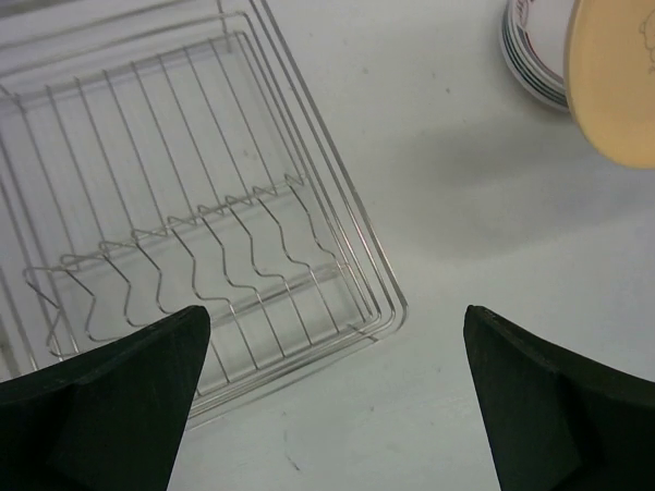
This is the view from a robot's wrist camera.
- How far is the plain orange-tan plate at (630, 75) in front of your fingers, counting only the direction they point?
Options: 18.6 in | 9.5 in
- 9.5 in
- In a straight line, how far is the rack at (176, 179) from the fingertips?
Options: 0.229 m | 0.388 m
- 0.388 m
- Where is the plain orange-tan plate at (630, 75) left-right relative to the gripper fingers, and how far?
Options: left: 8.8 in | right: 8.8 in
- right: 8.8 in
